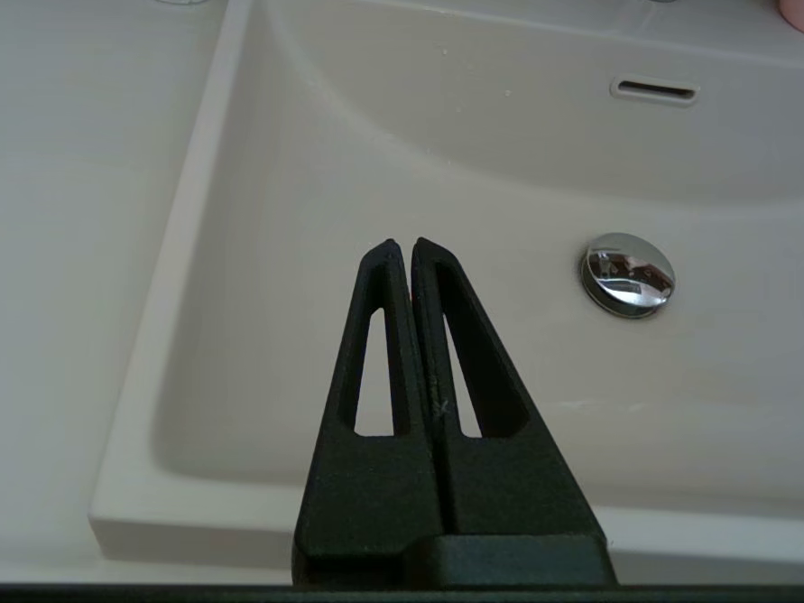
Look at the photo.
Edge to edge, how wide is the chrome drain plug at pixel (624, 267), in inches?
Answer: Approximately 2.7 inches
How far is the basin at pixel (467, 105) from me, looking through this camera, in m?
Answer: Approximately 0.444 meters
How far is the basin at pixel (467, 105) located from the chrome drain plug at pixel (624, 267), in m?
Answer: Approximately 0.171 meters
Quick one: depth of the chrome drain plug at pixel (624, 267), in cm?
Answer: Approximately 44.0 centimeters
